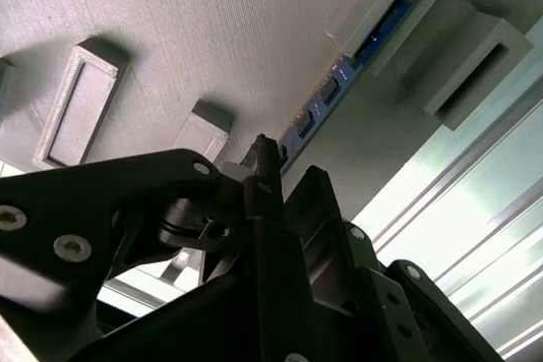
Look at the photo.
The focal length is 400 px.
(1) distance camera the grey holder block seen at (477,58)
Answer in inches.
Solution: Roughly 5.0 in.
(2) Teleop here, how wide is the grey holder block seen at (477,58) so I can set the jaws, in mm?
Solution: 23 mm wide.
